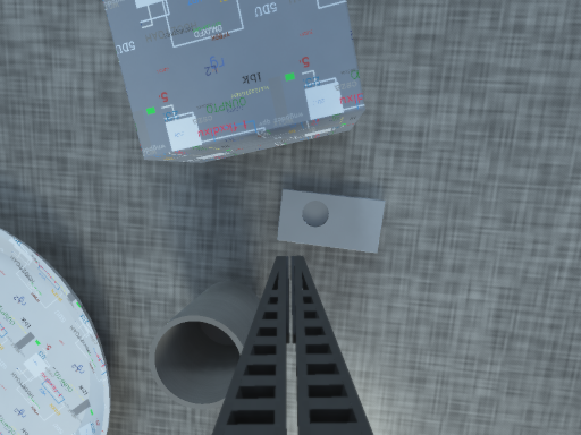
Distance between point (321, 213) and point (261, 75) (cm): 11
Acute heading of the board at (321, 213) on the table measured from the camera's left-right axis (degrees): 6
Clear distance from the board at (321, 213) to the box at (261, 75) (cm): 3
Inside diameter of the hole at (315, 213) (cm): 2
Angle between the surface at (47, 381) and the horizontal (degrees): 0
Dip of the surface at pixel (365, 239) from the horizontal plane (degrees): 0
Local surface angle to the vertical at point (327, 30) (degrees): 90
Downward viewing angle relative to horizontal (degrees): 80
